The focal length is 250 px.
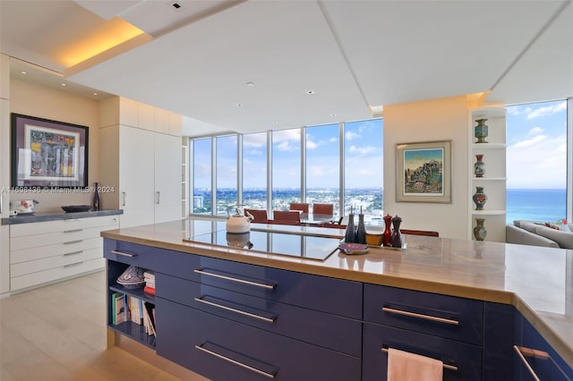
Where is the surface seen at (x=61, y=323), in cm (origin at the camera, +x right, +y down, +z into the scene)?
(-211, 125, 236)

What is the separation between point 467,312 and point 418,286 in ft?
0.56

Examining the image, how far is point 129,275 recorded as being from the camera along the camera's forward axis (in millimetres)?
1911

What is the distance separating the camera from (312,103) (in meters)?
3.87

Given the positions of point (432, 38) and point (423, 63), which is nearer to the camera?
point (432, 38)

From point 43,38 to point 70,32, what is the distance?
0.34 m

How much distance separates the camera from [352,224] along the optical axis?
4.89 ft

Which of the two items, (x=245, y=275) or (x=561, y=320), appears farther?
(x=245, y=275)

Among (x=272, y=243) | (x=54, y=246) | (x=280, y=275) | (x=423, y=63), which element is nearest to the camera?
(x=280, y=275)

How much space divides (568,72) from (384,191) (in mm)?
2431

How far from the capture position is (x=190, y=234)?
1.77 metres

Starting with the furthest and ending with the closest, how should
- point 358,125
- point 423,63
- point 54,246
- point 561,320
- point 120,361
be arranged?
point 358,125 > point 54,246 > point 423,63 > point 120,361 > point 561,320

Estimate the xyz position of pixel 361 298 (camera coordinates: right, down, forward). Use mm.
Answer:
(304, 439, 1023)

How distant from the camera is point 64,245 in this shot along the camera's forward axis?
340cm

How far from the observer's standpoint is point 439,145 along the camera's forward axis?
371 cm

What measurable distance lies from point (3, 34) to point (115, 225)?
2561mm

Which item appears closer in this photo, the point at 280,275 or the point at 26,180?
the point at 280,275

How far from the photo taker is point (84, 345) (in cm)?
202

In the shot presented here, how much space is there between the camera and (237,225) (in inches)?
71.2

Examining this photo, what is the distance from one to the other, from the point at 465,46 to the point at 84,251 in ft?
17.1

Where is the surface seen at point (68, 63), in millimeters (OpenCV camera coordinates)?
(-2779, -1615, 3207)

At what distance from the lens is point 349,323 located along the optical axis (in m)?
1.05

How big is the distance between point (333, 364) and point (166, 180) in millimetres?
4540
